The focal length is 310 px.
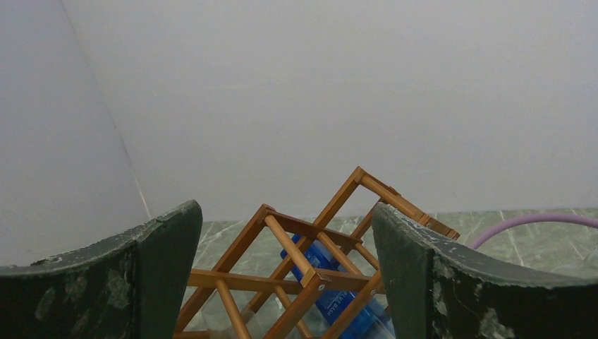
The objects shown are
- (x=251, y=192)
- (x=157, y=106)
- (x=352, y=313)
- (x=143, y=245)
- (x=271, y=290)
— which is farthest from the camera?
(x=251, y=192)

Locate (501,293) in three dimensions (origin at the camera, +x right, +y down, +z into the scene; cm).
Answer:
(4.0, 2.4, 5.9)

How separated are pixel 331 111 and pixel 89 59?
43.5 centimetres

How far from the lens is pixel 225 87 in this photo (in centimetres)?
55.3

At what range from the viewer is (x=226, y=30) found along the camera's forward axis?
1.647 feet

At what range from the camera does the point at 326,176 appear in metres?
0.654

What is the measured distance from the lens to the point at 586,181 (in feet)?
2.163

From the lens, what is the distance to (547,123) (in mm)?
588

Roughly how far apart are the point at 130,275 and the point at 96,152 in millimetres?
549

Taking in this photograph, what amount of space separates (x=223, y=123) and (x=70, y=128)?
24.4 cm

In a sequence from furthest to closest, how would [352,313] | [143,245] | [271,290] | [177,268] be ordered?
1. [271,290]
2. [352,313]
3. [177,268]
4. [143,245]

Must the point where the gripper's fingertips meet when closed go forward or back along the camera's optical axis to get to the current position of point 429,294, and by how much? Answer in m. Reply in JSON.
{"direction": "back", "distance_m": 0.061}

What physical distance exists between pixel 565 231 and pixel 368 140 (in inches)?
18.41

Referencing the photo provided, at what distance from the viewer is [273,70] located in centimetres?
53.7

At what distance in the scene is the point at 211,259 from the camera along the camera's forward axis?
0.614 m

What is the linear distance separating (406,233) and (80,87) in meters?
0.585

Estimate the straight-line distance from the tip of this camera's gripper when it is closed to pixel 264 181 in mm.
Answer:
515

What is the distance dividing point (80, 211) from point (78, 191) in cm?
3.2

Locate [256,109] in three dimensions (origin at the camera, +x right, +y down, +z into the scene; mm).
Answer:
(-79, -116, 576)

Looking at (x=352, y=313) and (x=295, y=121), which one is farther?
(x=295, y=121)

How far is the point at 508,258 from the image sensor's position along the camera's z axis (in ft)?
1.925

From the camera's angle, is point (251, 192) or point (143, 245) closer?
point (143, 245)

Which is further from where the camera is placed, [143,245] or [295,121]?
[295,121]

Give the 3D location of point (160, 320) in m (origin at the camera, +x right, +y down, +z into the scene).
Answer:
(-0.047, 0.051, 0.103)

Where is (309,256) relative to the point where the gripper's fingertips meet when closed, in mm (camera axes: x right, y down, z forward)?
(24, 112, 315)

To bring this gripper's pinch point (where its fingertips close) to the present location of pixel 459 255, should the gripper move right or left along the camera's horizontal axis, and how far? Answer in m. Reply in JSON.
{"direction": "right", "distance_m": 0.051}

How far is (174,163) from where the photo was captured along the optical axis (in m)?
0.638
